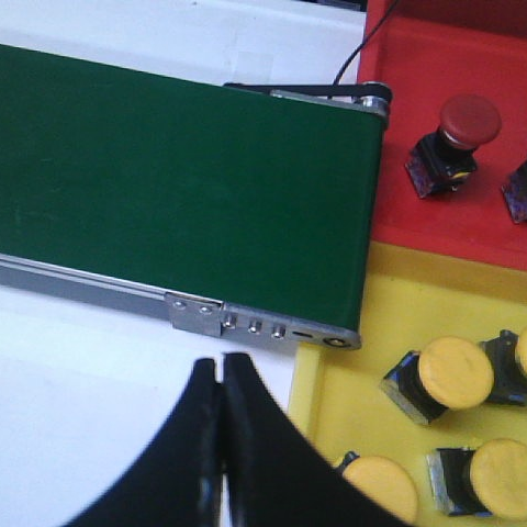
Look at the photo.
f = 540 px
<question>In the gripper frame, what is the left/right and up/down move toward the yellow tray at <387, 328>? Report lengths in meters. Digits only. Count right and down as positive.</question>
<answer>0.111, 0.108</answer>
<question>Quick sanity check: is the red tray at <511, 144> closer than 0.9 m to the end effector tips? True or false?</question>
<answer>true</answer>
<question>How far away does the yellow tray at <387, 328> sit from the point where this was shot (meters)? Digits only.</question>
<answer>0.368</answer>
